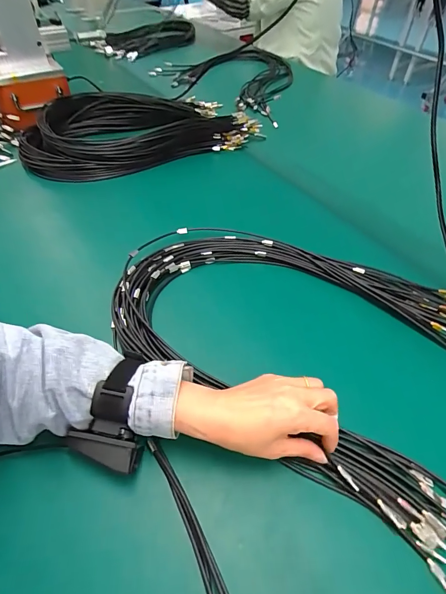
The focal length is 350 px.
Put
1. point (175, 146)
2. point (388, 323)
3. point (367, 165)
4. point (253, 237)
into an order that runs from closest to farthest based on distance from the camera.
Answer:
point (388, 323), point (253, 237), point (175, 146), point (367, 165)

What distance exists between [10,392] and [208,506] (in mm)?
206

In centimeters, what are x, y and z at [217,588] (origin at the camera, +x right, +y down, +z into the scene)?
(-0.5, 23.4, 27.8)

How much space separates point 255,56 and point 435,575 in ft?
5.224

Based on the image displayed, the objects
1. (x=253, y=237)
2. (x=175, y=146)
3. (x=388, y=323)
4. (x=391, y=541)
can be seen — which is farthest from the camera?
(x=175, y=146)

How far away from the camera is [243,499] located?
325mm

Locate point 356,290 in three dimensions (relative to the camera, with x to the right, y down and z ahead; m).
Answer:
(0.194, -0.009, 0.504)

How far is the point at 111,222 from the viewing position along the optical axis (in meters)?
0.745

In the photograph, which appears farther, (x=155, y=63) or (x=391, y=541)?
(x=155, y=63)

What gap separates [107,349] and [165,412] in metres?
0.092

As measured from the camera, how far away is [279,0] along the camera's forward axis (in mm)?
1323

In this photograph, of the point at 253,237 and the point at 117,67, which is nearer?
the point at 253,237

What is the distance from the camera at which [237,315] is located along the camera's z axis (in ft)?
1.949

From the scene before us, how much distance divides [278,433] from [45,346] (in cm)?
22.4

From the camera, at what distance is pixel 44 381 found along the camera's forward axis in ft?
0.995

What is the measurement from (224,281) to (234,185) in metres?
0.337

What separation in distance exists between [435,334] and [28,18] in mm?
1052

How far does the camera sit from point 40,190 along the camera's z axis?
2.323ft

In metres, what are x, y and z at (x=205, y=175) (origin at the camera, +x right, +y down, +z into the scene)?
(-0.041, -0.282, 0.802)

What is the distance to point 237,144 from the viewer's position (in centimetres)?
83.8

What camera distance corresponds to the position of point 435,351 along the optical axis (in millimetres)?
453

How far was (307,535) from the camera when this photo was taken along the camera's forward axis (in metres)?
0.303

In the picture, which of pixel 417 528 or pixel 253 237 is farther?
pixel 253 237
